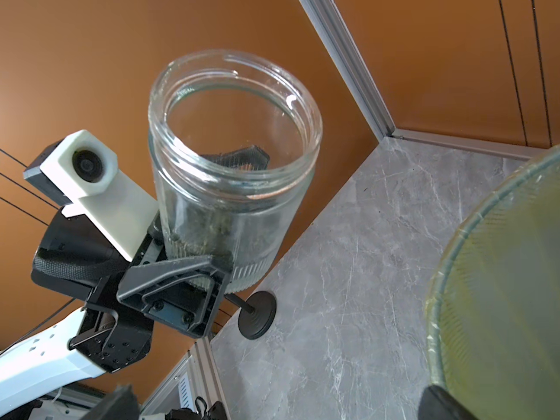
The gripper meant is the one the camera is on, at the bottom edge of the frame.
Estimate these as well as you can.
Operator: Find the left/right offset of the tall jar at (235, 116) relative to the tips of the gripper. (in inches)
Robot: 0.8 inches to the left
Operator: How far should the fingers shift up or down, in the wrist frame, to be in line with the tall jar? (in inches)
Robot: 2.9 inches up
Operator: how far is the tall jar in front of gripper along the direction its pointing
(in inches)
Robot: About 3.4 inches
